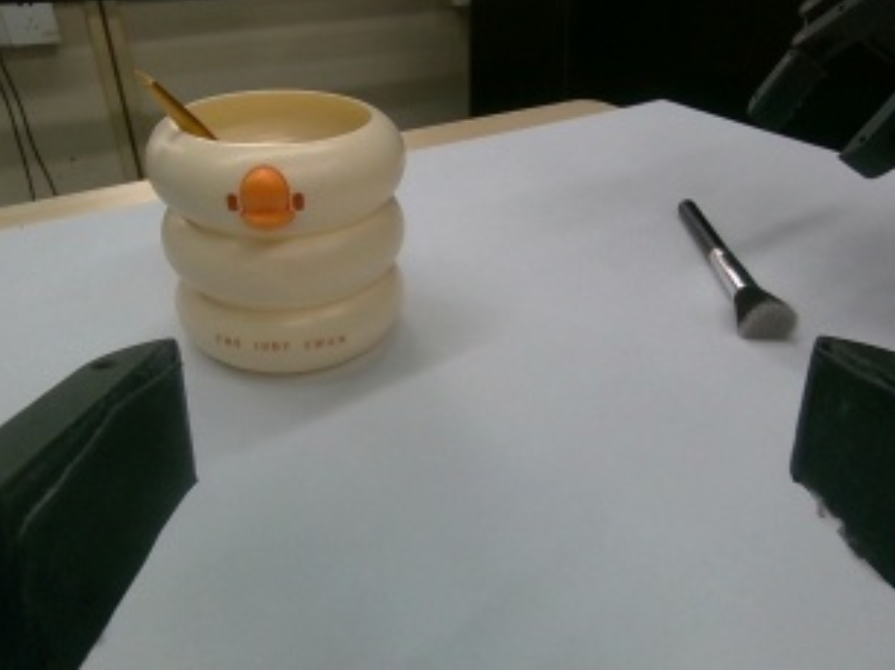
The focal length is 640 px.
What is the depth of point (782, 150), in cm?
54.2
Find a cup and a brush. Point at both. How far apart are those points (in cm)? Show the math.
Cup: pixel (279, 238), depth ≈ 23.5 cm
Brush: pixel (732, 267), depth ≈ 34.3 cm
Gap across the image ≈ 22.1 cm
Depth gap = 34.3 - 23.5 = 10.8 cm
Distance = sqrt(gap across the image^2 + depth gap^2) = sqrt(22.1^2 + 10.8^2) = 24.6 cm
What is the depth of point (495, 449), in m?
0.240
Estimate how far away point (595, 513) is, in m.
0.216
